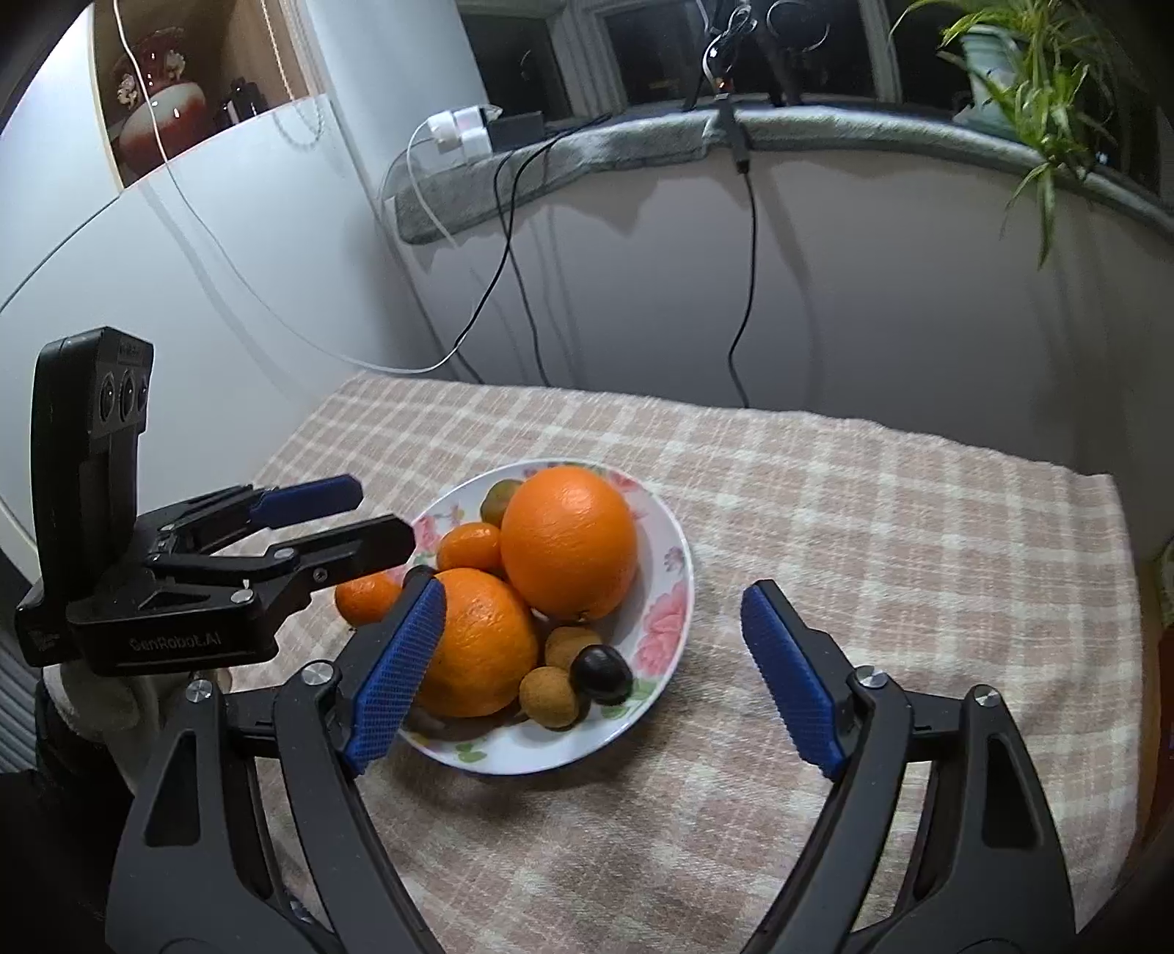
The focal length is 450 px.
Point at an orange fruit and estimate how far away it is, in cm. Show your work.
Location: (569, 528)
Edges: (568, 466), (568, 619)
Apparent size = 619 - 466 = 153 px
True size ~ 7.0 cm
Depth = focal length * true size / apparent size = 450 * 7.0 / 153 = 20.6 cm
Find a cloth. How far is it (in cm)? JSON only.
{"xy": [952, 568], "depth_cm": 18.1}
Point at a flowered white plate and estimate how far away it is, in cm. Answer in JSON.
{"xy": [650, 624], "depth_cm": 19.3}
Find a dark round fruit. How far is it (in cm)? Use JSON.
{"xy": [601, 674], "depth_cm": 16.4}
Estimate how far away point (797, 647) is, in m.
0.084
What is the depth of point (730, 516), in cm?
25.0
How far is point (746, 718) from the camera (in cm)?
16.9
